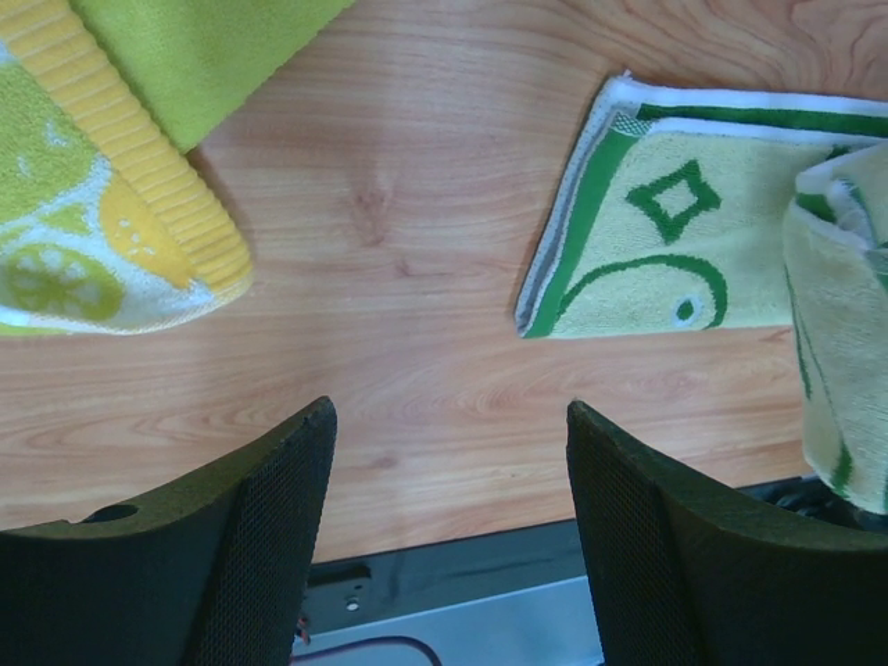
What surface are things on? A light wood-grain surface
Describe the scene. Colourful patterned towels lie on a wood-grain surface, on the left and right of the view. Two dark gripper fingers reach in from the bottom, with a dark edge and a pale grey area visible between them.
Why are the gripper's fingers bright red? They aren't red; they're black.
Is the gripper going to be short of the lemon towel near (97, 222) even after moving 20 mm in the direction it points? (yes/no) yes
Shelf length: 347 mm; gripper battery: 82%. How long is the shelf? 347 mm
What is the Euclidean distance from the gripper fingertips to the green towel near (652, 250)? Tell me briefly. Estimated at 149 mm.
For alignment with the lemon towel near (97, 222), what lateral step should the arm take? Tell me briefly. Just about 110 mm to the left.
